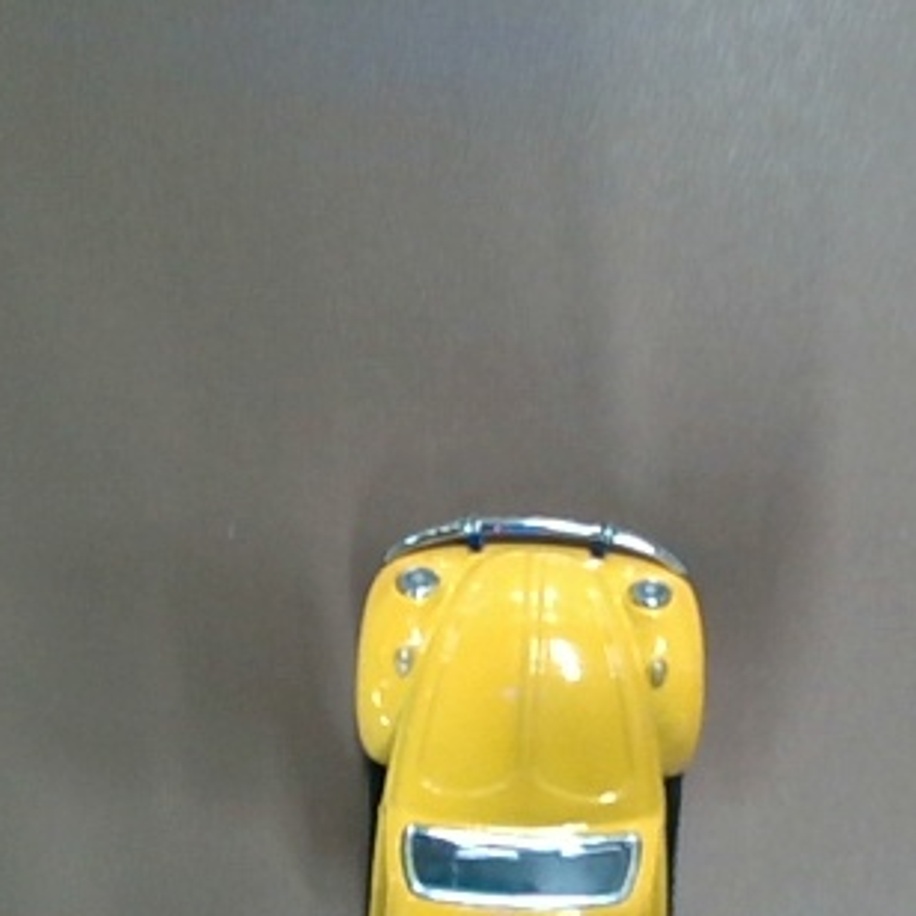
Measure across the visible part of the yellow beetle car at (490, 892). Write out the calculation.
Real size ≈ 3.8 cm
Edge pixels: (371, 892), (669, 894)
Size in the image = √((669 - 371)² + (894 - 892)²) = 298 px
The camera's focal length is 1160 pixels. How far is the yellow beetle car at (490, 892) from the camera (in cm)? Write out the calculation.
Depth = focal length × real size / size in the image = 1160 × 3.8 / 298 = 14.8 cm
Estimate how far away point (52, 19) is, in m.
0.154
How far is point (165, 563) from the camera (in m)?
0.164
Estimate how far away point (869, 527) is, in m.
0.168
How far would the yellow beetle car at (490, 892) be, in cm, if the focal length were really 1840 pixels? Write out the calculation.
Depth = focal length × real size / size in the image = 1840 × 3.8 / 298 = 23.5 cm
